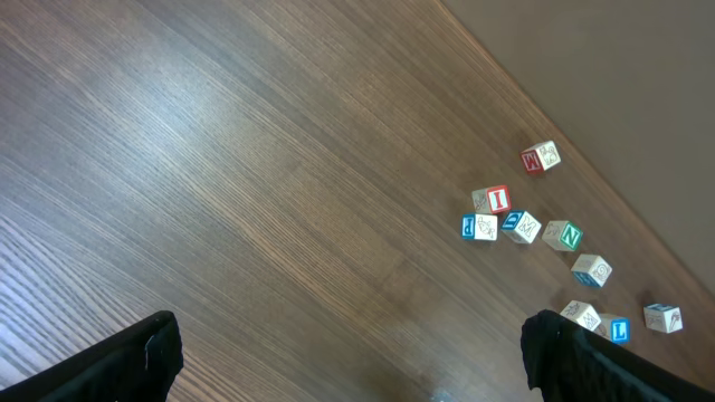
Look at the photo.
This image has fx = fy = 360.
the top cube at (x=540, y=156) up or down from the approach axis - Down
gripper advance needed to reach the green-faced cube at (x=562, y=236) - 324 millimeters
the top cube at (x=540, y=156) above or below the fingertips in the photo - Above
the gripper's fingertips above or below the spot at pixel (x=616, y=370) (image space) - Above
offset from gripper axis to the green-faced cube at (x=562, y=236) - Right: 259 millimeters, down: 169 millimeters
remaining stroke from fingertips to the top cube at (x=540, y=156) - 368 millimeters
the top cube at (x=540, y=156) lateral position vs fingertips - Right: 230 millimeters
